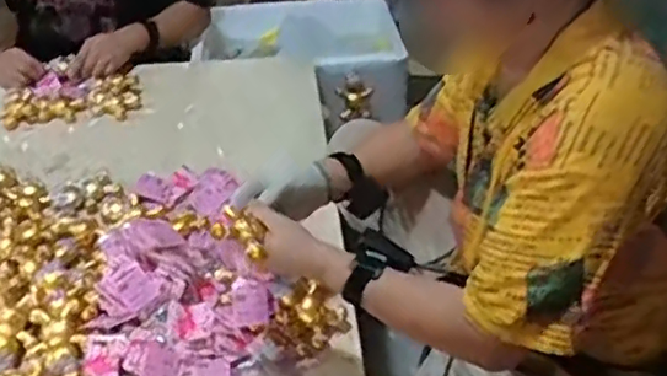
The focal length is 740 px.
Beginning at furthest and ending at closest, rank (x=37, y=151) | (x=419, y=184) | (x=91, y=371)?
1. (x=37, y=151)
2. (x=419, y=184)
3. (x=91, y=371)

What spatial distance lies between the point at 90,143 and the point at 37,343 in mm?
536

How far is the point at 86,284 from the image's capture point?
3.352ft

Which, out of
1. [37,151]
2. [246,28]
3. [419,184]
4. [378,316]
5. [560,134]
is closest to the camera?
[560,134]

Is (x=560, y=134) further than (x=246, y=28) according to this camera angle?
No

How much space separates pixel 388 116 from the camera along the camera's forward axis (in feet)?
5.631

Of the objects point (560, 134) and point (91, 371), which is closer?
point (560, 134)

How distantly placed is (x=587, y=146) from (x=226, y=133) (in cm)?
78.0

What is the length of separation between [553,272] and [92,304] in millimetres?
607

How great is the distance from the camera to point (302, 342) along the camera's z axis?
964 millimetres

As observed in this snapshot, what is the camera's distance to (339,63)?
1.582m

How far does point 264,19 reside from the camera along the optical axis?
1909 mm

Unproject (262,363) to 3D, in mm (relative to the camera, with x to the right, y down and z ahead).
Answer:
(-91, 223, 943)

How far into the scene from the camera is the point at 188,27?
1.731m

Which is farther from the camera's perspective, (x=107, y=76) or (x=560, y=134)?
(x=107, y=76)

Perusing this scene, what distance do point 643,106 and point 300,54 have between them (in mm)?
1375

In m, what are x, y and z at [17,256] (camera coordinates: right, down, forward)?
(-0.456, 0.098, 1.058)

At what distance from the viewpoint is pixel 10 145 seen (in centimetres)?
137.1

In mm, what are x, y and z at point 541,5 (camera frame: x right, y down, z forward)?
(203, -178, 734)

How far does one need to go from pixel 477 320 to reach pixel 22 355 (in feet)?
1.891

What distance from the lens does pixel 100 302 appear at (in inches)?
39.08

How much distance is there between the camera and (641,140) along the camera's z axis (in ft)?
2.264

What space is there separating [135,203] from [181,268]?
23.9cm
